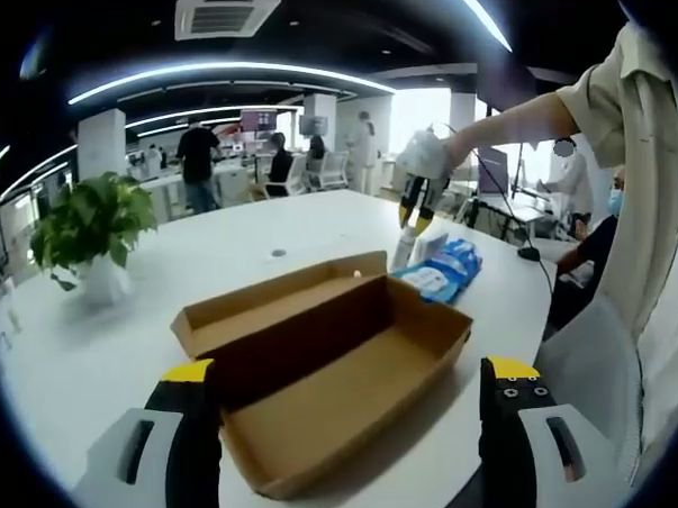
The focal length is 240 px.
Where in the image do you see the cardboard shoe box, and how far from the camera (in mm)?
[342,372], 289 mm

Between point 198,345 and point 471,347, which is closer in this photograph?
point 198,345

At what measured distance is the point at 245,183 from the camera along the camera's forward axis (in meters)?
2.879

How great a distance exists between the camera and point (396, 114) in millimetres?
4963

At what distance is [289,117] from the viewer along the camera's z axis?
5.723 m

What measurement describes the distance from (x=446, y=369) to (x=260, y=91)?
6.675 metres

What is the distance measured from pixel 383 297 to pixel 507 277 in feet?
1.320

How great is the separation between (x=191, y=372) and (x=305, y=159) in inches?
117.10

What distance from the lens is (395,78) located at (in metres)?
4.125

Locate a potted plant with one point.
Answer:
[89, 232]

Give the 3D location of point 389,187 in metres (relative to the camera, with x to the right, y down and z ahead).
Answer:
(1.093, -1.463, 4.966)

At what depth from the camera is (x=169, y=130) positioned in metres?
4.527

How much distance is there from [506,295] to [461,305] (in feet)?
0.466

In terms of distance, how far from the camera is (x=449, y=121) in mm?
4098

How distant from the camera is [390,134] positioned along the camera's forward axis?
17.148 feet

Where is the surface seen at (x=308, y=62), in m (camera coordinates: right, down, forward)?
(-0.632, -3.658, 3.426)

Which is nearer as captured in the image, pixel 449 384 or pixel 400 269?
pixel 449 384

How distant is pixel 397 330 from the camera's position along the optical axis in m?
0.358

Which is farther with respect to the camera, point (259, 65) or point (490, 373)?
point (259, 65)
